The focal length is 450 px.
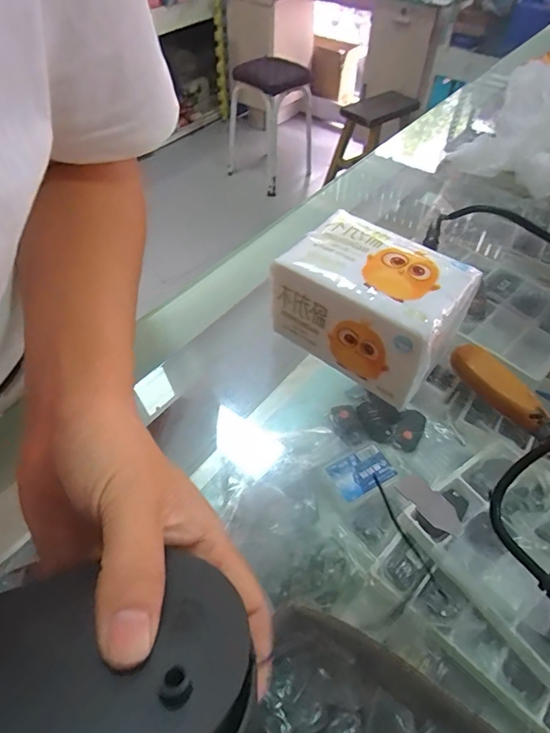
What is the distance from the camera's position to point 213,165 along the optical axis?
221.8cm

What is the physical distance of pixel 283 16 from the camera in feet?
6.48

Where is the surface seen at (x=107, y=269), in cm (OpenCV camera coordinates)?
(-9.2, -5.3, 24.6)

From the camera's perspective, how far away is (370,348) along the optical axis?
28.9cm

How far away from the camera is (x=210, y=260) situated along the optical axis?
2372 millimetres

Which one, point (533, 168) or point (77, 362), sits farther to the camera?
point (533, 168)

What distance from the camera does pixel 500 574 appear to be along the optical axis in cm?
45.9

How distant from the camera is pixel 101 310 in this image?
0.23 metres

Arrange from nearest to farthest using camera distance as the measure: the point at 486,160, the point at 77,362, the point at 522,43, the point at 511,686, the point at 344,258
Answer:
the point at 77,362 → the point at 344,258 → the point at 511,686 → the point at 486,160 → the point at 522,43

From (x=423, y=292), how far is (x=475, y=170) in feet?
1.10

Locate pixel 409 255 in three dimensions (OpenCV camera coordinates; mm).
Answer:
(90, -74, 301)

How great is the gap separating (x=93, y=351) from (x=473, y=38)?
1.86 metres

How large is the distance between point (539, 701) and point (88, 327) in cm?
51.3

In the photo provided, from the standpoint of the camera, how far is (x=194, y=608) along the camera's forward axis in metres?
0.14

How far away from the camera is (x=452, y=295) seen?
277 millimetres

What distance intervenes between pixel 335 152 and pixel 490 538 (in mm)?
1864

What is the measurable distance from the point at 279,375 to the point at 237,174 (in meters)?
1.71

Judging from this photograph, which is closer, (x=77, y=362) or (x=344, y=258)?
(x=77, y=362)

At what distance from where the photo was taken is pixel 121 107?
229 mm

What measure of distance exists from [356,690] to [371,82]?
2221mm

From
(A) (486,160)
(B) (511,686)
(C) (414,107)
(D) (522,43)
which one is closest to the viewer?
(B) (511,686)

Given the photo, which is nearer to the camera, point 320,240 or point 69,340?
point 69,340

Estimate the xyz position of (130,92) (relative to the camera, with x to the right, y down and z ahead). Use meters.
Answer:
(-0.073, -0.139, 0.228)
